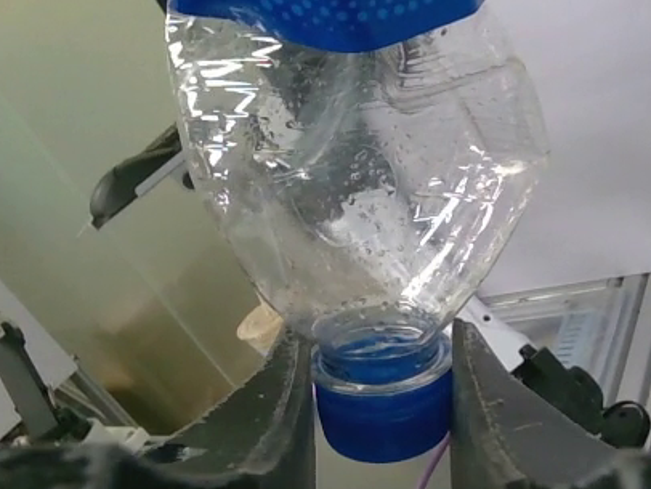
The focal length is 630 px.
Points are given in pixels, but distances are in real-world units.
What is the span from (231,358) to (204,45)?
1648 millimetres

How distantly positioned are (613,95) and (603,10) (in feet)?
0.27

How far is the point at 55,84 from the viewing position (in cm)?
139.0

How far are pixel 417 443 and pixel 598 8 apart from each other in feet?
1.84

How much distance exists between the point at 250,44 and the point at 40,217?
1.78 m

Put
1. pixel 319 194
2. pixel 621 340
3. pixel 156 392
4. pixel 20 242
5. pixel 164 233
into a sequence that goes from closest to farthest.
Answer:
pixel 319 194
pixel 621 340
pixel 164 233
pixel 20 242
pixel 156 392

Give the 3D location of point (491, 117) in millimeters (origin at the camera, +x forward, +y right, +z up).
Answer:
(109, 29, 22)

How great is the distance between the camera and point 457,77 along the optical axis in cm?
10.3

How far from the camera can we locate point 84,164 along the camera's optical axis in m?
1.50

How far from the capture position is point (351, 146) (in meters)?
0.10

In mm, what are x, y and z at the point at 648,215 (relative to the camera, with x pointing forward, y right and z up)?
(648, 351, 32)

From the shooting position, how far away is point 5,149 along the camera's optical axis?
1.62 meters

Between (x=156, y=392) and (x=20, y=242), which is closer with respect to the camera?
(x=20, y=242)

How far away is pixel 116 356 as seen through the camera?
1996mm

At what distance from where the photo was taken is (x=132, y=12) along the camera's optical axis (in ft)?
3.86

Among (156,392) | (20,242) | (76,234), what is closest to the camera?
(76,234)

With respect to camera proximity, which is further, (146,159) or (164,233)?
(164,233)

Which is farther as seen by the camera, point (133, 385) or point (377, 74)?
point (133, 385)

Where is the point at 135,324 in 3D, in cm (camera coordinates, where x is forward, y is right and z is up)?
(182.9, -53.1, -22.7)

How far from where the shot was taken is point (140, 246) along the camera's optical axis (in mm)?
1605

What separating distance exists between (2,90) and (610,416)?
146.0 centimetres

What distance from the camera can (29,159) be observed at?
1594 millimetres
